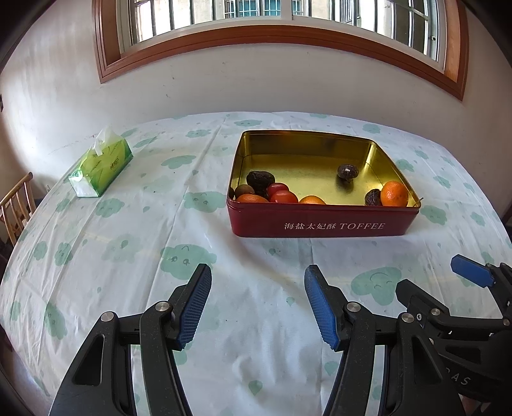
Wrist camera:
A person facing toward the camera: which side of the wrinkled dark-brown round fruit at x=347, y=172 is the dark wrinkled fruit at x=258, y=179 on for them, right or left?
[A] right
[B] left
[A] right
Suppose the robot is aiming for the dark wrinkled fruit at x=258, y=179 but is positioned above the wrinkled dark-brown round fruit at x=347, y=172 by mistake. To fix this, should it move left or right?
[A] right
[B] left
[B] left
